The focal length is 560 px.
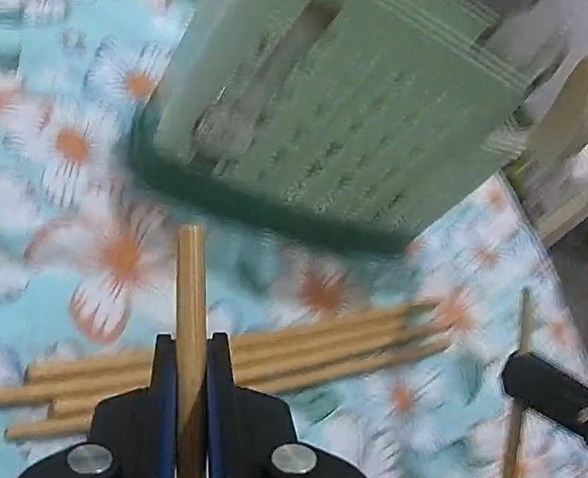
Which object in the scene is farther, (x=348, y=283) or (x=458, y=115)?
(x=348, y=283)

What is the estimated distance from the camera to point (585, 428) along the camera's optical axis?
0.185 metres

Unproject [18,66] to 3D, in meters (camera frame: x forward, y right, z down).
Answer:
(0.253, -0.140, -0.089)

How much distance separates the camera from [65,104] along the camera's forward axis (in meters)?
0.254

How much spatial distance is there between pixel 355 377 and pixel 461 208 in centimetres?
19.7

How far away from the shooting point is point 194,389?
10.9 centimetres

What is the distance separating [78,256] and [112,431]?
0.475 feet

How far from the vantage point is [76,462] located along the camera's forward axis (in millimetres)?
72

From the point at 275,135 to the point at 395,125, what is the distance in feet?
0.179

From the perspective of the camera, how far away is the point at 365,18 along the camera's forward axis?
0.652ft

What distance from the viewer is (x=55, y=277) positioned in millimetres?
206

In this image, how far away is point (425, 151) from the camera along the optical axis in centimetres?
26.7

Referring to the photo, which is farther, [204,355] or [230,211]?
[230,211]

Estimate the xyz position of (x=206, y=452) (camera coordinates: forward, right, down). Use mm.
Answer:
(107, -17, 43)

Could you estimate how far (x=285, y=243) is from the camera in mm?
291

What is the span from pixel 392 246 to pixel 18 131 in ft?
0.719

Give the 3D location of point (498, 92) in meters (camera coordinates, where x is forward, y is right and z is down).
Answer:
(0.235, 0.094, -0.064)

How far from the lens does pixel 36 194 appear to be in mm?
214

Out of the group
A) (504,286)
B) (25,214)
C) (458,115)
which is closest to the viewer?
(25,214)

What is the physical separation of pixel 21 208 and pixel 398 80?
0.164m

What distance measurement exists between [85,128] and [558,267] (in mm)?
1638

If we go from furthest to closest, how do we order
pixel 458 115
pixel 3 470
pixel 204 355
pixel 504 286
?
pixel 504 286
pixel 458 115
pixel 3 470
pixel 204 355

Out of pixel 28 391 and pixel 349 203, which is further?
pixel 349 203
